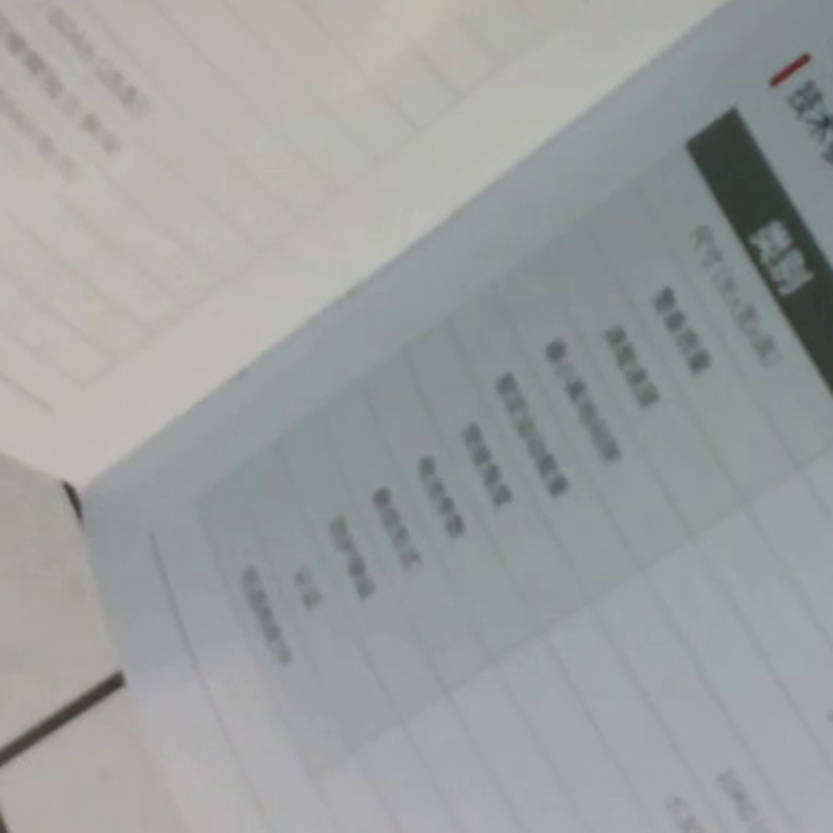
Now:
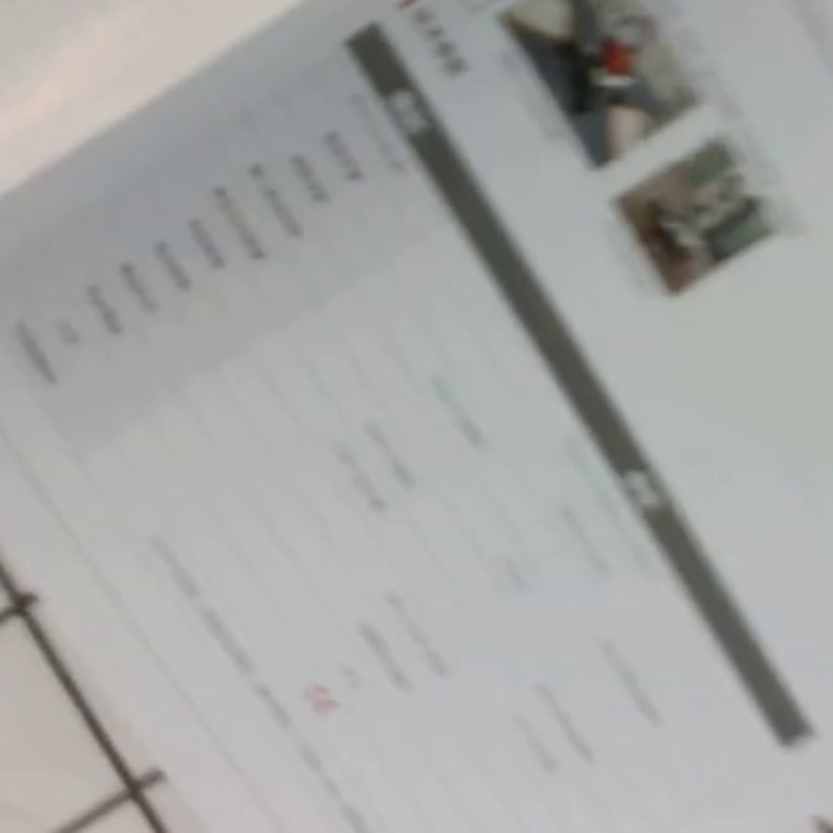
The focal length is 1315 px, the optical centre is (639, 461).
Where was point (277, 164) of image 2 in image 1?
[585, 340]
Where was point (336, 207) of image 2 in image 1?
[671, 412]
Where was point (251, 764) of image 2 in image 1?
out of view
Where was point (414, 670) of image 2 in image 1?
out of view
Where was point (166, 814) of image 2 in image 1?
out of view
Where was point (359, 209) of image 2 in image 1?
[704, 417]
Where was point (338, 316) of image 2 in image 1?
[666, 588]
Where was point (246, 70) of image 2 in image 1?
[544, 199]
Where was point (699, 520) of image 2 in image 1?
out of view
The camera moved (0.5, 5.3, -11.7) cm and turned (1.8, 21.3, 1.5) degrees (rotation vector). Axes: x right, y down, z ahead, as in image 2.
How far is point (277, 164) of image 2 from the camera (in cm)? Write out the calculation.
Same point in image 1: (585, 340)
Lens distortion: small
With the camera's turn undone = (585, 340) rotated by (-1.8, -21.3, -1.5) degrees = (61, 381)
Disparity in y = 381 - 164 = 217 px
Pixels from centre = 381 - 461 = -80 px
Depth = (focal length · move down - pixels from centre · move ahead) / disparity = (1315 · 5.3 - (-80) · (-11.7)) / 217 = (6969.5 - 936) / 217 = 6033.5 / 217 = 27.8 cm
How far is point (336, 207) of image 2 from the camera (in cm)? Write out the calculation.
Same point in image 1: (671, 412)
Lens distortion: small
With the camera's turn undone = (671, 412) rotated by (-1.8, -21.3, -1.5) degrees = (162, 458)
Disparity in y = 458 - 207 = 251 px
Pixels from centre = 458 - 461 = -3 px
Depth = (focal length · move down - pixels from centre · move ahead) / disparity = (1315 · 5.3 - (-3) · (-11.7)) / 251 = (6969.5 - 35.1) / 251 = 6934.4 / 251 = 27.6 cm
